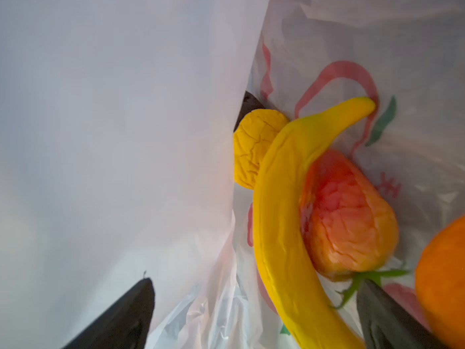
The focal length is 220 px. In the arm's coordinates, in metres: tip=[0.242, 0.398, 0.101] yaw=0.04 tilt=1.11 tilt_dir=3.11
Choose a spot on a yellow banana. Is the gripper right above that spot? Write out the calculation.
Yellow banana: pixel (285, 213)
Going straight down, the gripper lands at: (311, 267)
Offset right in the image ~ -0.017 m
Offset up in the image ~ 0.020 m
Image right, in the arm's axes = (cos(yaw), sin(yaw)) = (cos(0.04), sin(0.04)) = (0.999, 0.040)
Image up, in the arm's axes = (-sin(yaw), cos(yaw)) = (-0.040, 0.999)
Move = offset right * image right + offset up * image up = -0.017 * (0.999, 0.040) + 0.020 * (-0.040, 0.999) = (-0.018, 0.019) m
Target = tip + move = (0.242, 0.398) + (-0.018, 0.019) = (0.224, 0.417) m
Distance to move = sqrt((-0.018)**2 + 0.019**2) = 0.026 m
Lined up (within 0.02 m)? 0.026 >= 0.02, so no
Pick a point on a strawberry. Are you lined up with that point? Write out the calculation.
Strawberry: pixel (350, 213)
Going straight down, the gripper lands at: (311, 267)
Offset right in the image ~ -0.002 m
Offset up in the image ~ 0.021 m
Image right, in the arm's axes = (cos(yaw), sin(yaw)) = (cos(0.04), sin(0.04)) = (0.999, 0.040)
Image up, in the arm's axes = (-sin(yaw), cos(yaw)) = (-0.040, 0.999)
Move = offset right * image right + offset up * image up = -0.002 * (0.999, 0.040) + 0.021 * (-0.040, 0.999) = (-0.003, 0.021) m
Target = tip + move = (0.242, 0.398) + (-0.003, 0.021) = (0.239, 0.419) m
Distance to move = sqrt((-0.003)**2 + 0.021**2) = 0.021 m
Lined up (within 0.02 m)? 0.021 >= 0.02, so no
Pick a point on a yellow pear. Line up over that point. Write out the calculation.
Yellow pear: pixel (253, 145)
Going straight down, the gripper lands at: (311, 267)
Offset right in the image ~ -0.082 m
Offset up in the image ~ 0.032 m
Image right, in the arm's axes = (cos(yaw), sin(yaw)) = (cos(0.04), sin(0.04)) = (0.999, 0.040)
Image up, in the arm's axes = (-sin(yaw), cos(yaw)) = (-0.040, 0.999)
Move = offset right * image right + offset up * image up = -0.082 * (0.999, 0.040) + 0.032 * (-0.040, 0.999) = (-0.083, 0.029) m
Target = tip + move = (0.242, 0.398) + (-0.083, 0.029) = (0.159, 0.427) m
Distance to move = sqrt((-0.083)**2 + 0.029**2) = 0.088 m
Lined up before moving (within 0.02 m)? 0.088 >= 0.02, so no
